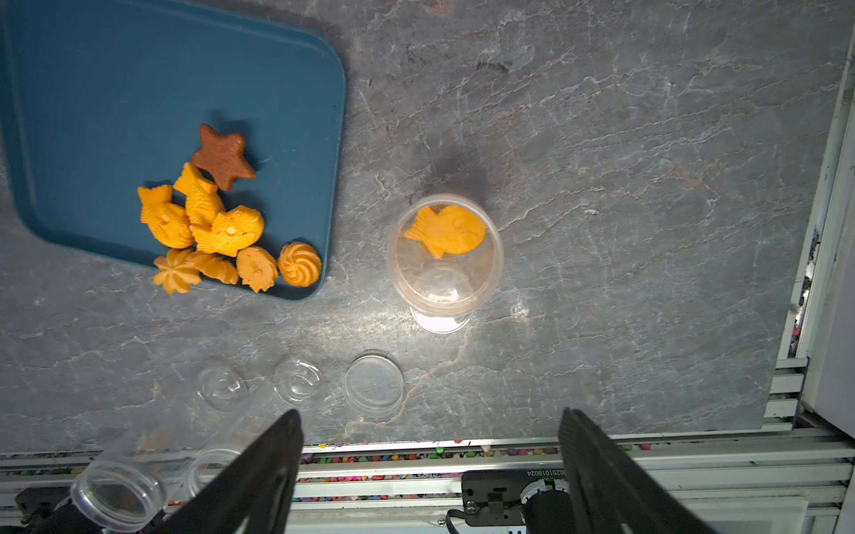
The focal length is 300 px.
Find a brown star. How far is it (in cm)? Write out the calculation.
Position in the image: (217, 156)
Edge pixels: (217, 185), (232, 133)
Span in the image = √((232 - 217)² + (185 - 133)²) = 54 px
Actual span ≈ 4.6 cm
Depth = focal length × actual span / span in the image = 300 × 4.6 / 54 = 25.6 cm
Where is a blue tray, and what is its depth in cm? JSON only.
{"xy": [117, 74], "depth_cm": 26.3}
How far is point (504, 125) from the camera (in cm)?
25.7
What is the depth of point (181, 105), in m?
0.27
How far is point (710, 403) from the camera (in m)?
0.32
